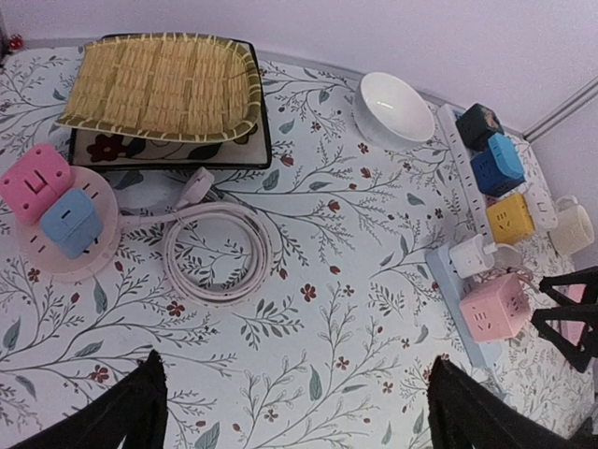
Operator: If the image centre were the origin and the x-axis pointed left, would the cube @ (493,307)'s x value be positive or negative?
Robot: negative
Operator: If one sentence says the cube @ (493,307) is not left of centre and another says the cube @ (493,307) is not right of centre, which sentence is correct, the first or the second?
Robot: the first
